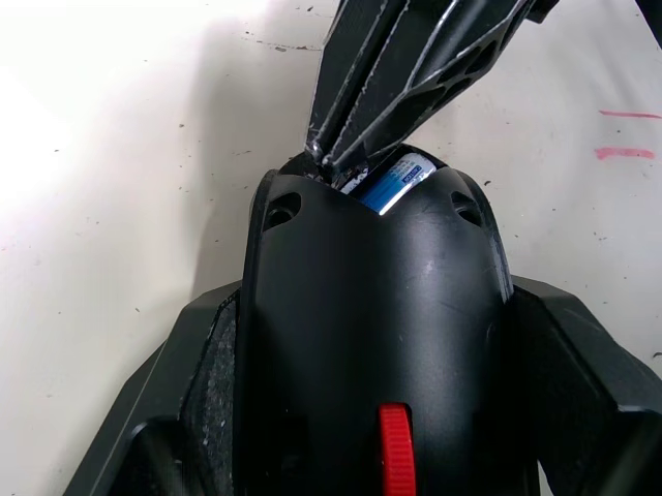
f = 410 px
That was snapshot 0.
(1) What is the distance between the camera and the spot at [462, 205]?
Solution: 9.3 cm
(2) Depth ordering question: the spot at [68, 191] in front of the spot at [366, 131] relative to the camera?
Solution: no
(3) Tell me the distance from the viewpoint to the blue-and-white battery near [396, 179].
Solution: 8.8 cm
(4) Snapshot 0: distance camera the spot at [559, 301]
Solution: 7.4 cm
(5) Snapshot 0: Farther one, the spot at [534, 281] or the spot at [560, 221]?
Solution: the spot at [560, 221]
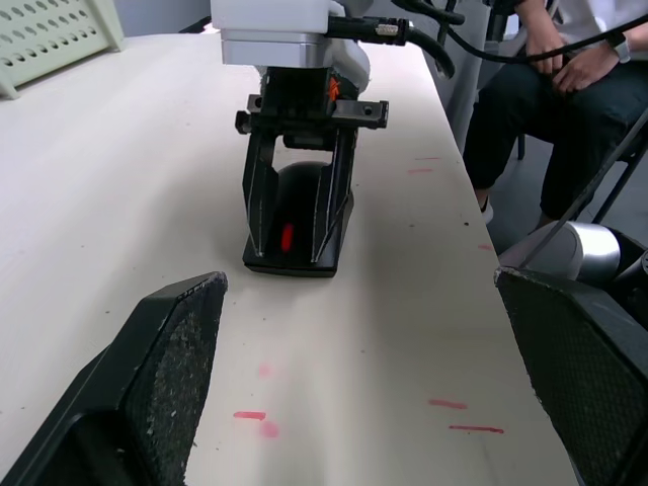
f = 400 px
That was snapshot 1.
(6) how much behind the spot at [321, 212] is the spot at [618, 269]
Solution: 17.3 cm
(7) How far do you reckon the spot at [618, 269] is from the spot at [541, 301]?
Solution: 39.6 cm
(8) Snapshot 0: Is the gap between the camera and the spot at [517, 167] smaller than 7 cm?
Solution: no
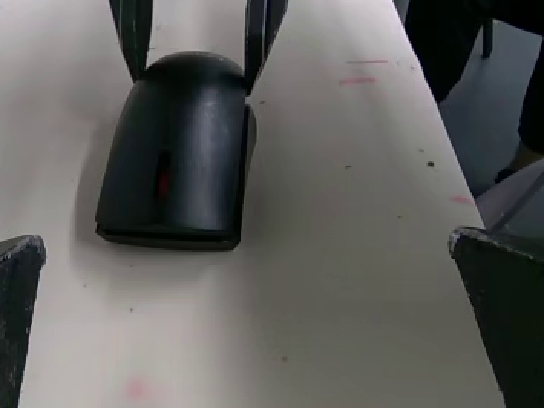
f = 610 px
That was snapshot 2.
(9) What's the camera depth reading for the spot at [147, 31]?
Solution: 27.9 cm
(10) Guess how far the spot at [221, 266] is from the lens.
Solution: 23.3 cm
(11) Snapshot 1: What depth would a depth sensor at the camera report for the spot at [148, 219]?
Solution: 30.5 cm
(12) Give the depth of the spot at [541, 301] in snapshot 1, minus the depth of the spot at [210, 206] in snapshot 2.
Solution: -14.9 cm
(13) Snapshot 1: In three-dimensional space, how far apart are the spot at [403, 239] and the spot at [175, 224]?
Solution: 16.6 cm
